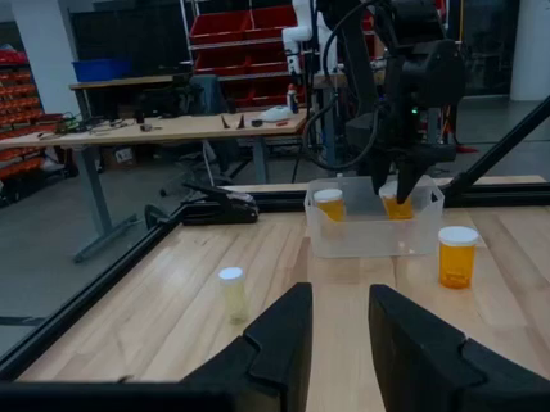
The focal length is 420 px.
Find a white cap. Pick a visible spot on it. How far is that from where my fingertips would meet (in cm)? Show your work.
Where the fingertips would meet: pixel (348, 307), depth ~ 11.0 cm
White cap: pixel (456, 236), depth ~ 49.7 cm
Forward = object depth - fingertip depth = 49.7 - 11.0 = 38.7 cm
Right of the fingertips ~ 16.5 cm
Down from the fingertips ~ -1.7 cm
Total distance = sqrt(forward**2 + right**2 + down**2) = sqrt(38.7**2 + 16.5**2 + (-1.7)**2) = 42.1 cm
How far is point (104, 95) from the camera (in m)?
4.040
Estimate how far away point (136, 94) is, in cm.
397.2
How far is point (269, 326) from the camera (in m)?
0.079
